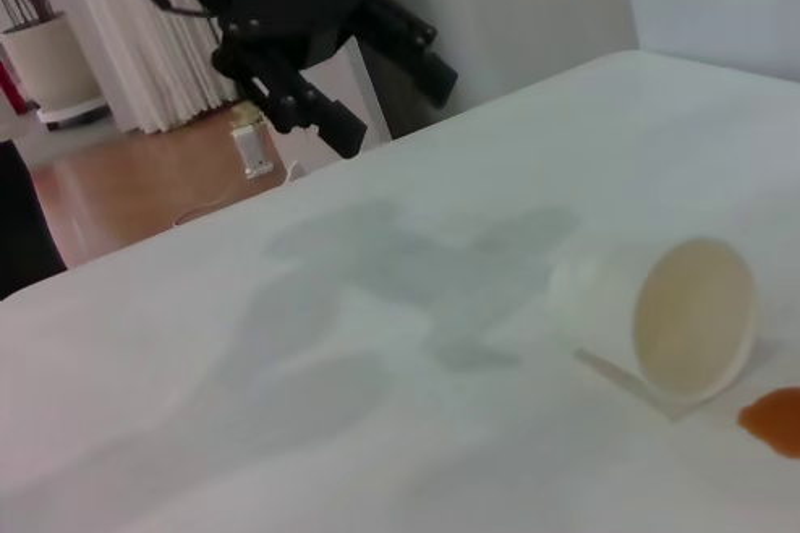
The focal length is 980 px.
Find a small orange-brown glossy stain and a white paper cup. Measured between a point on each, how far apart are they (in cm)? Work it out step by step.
Small orange-brown glossy stain: at (789, 418), depth ≈ 42.5 cm
White paper cup: at (664, 313), depth ≈ 45.0 cm
Difference in the image plane ≈ 6.7 cm
Depth difference = 45.0 - 42.5 = 2.5 cm
Straight-line distance = √(difference in the image plane² + depth difference²) = √(6.7² + 2.5²) = 7.2 cm
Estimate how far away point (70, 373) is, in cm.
62.3
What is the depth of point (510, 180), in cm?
74.6
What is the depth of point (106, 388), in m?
0.594
